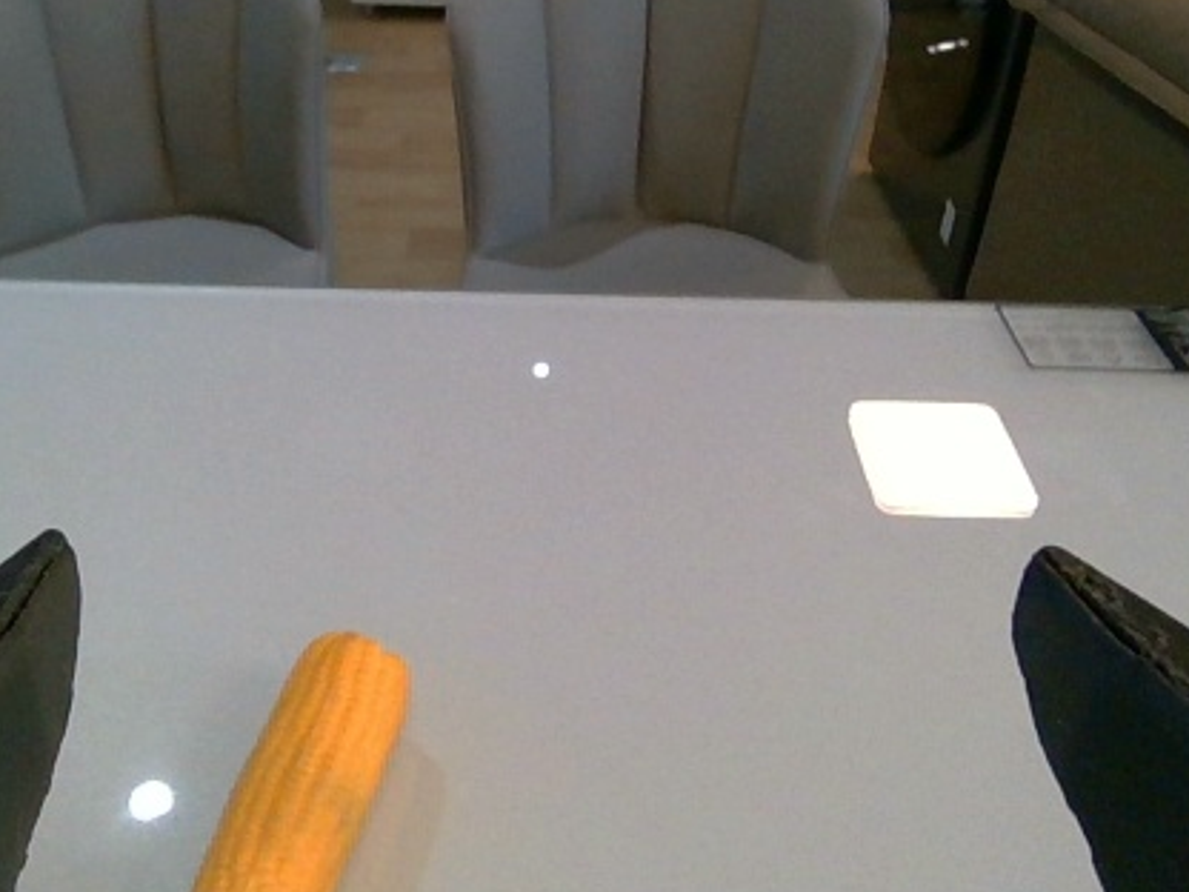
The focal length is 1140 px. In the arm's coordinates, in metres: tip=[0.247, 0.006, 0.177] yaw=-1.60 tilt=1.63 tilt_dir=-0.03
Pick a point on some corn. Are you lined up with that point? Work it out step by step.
Corn: at (295, 813)
Going straight down, the gripper lands: below the picture
Offset right in the picture: about -0.073 m
Offset up in the picture: about 0.207 m
Picture right, in the arm's axes = (cos(yaw), sin(yaw)) = (cos(-1.60), sin(-1.60)) = (-0.029, -1.000)
Picture up, in the arm's axes = (-sin(yaw), cos(yaw)) = (1.000, -0.029)
Move = offset right * picture right + offset up * picture up = -0.073 * (-0.029, -1.000) + 0.207 * (1.000, -0.029) = (0.209, 0.067) m
Goal = tip + move = (0.247, 0.006) + (0.209, 0.067) = (0.456, 0.073) m
Length of the move = sqrt(0.209^2 + 0.067^2) = 0.219 m
Lined up (within 0.02 m)? 0.219 >= 0.02, so no
